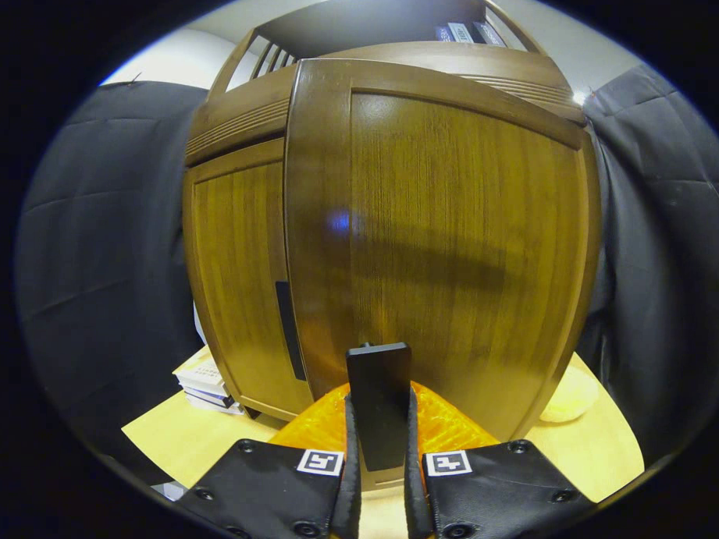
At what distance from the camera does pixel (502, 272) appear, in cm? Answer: 11.6
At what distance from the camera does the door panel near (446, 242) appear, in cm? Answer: 12.1
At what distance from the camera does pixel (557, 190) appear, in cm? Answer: 9.5
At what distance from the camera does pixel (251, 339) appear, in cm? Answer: 19.0
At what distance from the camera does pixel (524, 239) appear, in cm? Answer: 10.8
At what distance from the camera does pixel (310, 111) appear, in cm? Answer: 10.0
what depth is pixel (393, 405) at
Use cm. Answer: 10.4
